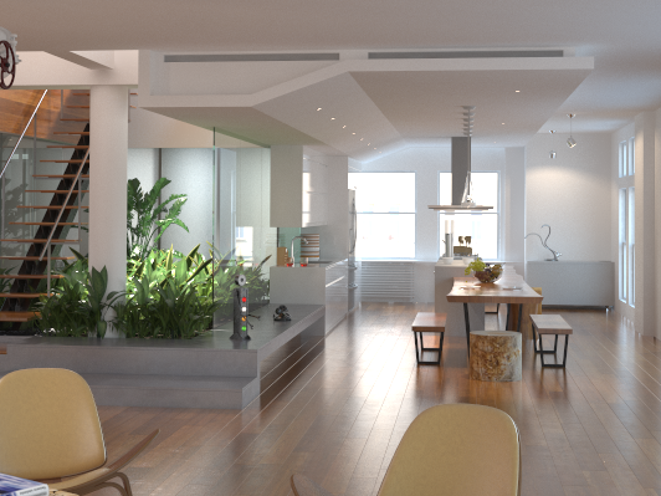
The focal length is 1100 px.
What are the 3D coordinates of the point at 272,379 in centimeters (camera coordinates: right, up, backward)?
(-51, -115, -972)

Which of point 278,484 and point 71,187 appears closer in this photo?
point 278,484

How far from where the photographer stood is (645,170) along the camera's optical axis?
43.5ft

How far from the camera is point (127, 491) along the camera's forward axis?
4.70 metres

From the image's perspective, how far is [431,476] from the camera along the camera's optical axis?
4.19 metres

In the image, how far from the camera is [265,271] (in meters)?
13.0

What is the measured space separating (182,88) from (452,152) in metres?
7.42

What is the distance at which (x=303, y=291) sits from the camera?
13174 millimetres

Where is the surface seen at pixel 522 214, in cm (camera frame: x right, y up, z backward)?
(310, 54, -1777)

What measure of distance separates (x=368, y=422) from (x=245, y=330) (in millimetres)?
2072

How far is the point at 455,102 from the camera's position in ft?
34.4

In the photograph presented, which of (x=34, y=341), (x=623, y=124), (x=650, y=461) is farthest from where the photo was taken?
(x=623, y=124)

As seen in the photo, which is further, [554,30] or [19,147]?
[19,147]

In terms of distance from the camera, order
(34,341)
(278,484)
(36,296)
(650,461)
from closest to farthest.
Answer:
1. (278,484)
2. (650,461)
3. (34,341)
4. (36,296)

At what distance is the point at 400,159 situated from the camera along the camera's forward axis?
18.1m

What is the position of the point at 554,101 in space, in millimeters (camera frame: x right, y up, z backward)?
(2111, 1381, -10321)

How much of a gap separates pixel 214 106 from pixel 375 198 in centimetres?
1010

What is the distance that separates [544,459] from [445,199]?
11.7 meters

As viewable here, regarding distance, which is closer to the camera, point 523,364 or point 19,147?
point 523,364

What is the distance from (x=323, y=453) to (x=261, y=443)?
0.49 metres

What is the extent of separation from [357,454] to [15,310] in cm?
488

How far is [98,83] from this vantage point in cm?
957

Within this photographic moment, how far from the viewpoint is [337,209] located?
15.6 m
